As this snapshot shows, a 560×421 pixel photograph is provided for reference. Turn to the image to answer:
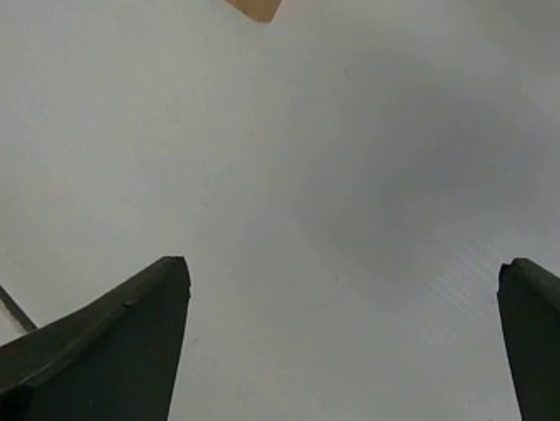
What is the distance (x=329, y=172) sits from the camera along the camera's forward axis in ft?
0.964

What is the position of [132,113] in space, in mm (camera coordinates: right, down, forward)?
(-75, -50, 344)

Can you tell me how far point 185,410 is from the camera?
370 millimetres

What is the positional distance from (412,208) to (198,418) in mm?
175

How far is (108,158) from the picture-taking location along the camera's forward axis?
0.358m

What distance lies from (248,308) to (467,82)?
0.156 meters

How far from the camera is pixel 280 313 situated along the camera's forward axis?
0.325 m

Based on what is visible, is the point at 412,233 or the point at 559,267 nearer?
the point at 559,267

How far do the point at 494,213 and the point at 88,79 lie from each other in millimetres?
221

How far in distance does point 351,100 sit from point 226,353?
0.491 ft

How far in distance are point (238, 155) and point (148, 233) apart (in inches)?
2.89

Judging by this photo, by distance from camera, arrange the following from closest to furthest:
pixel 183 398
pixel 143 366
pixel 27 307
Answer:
pixel 143 366, pixel 183 398, pixel 27 307

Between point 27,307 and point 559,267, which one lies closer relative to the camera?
point 559,267

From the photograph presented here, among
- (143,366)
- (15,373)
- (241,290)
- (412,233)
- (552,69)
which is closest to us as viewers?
(15,373)

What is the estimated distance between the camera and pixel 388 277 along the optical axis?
29.1 centimetres

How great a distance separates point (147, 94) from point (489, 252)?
0.185 meters

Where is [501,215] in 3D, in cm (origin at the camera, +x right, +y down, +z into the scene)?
(9.0, 0.2, 25.9)

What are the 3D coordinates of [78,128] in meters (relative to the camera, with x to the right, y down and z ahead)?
(-0.107, -0.044, 0.364)

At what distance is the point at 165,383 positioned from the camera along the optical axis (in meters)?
0.137

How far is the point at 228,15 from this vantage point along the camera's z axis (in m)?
0.303

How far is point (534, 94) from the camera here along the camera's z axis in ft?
0.793

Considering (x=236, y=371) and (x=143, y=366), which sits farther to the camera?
(x=236, y=371)

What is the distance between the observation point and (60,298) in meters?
0.400
